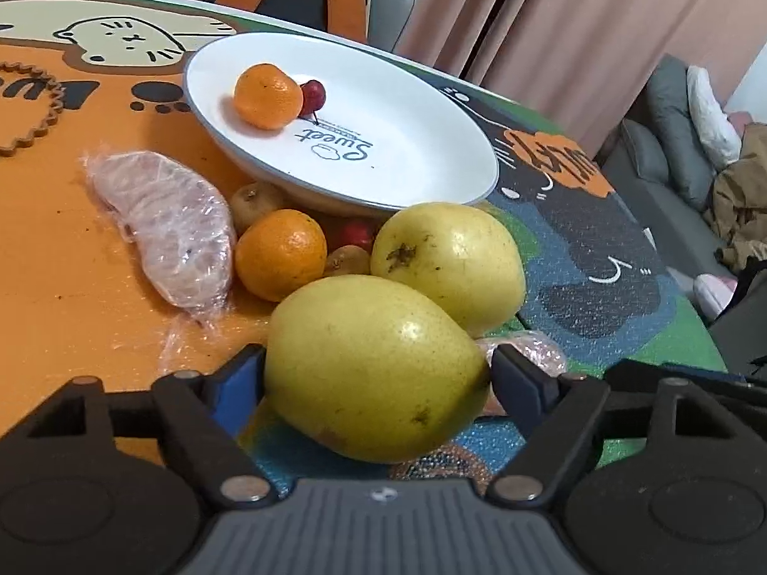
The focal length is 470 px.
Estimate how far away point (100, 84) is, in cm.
26.4
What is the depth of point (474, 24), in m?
1.49
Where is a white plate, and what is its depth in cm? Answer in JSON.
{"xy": [388, 145], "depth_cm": 32.6}
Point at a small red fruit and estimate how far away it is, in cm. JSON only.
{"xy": [315, 94], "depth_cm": 29.9}
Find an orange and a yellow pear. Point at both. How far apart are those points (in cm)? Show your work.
Orange: pixel (280, 255), depth: about 17.7 cm
Yellow pear: pixel (371, 367), depth: about 12.1 cm
Difference across the image: about 4.6 cm
Depth difference = 17.7 - 12.1 = 5.6 cm
Distance = sqrt(difference across the image^2 + depth difference^2) = sqrt(4.6^2 + 5.6^2) = 7.2 cm
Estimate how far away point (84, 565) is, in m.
0.04
